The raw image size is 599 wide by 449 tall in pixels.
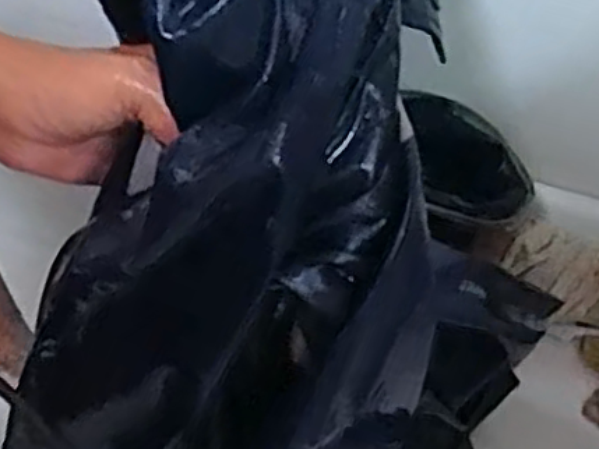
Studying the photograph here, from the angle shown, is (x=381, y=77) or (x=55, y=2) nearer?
(x=381, y=77)

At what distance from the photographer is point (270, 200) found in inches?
12.41

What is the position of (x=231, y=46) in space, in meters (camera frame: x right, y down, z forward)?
(-0.025, -0.067, 0.328)

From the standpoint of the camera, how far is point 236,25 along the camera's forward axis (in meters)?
0.33

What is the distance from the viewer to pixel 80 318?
35.5cm

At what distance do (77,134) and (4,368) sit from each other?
1167 mm

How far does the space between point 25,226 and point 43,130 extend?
2.067 feet

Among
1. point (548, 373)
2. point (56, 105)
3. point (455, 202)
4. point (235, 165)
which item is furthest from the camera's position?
point (548, 373)

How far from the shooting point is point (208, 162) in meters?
0.32

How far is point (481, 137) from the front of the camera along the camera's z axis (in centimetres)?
57.1

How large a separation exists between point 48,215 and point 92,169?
1.909ft

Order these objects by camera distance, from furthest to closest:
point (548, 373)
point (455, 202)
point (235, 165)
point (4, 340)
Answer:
point (4, 340), point (548, 373), point (455, 202), point (235, 165)

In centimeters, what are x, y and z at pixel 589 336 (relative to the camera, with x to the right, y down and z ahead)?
(20.2, 7.8, 59.2)

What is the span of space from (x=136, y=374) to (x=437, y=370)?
23.0 centimetres

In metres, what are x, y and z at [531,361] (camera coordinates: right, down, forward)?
(0.160, 0.095, 0.592)

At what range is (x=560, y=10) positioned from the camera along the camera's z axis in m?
0.52

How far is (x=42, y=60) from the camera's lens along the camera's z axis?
0.38 meters

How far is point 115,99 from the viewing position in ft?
1.19

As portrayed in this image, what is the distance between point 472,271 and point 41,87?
238 millimetres

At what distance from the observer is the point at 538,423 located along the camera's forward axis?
1.927ft

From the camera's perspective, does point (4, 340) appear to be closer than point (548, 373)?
No

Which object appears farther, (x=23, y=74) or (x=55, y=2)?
(x=55, y=2)

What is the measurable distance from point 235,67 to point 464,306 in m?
0.21
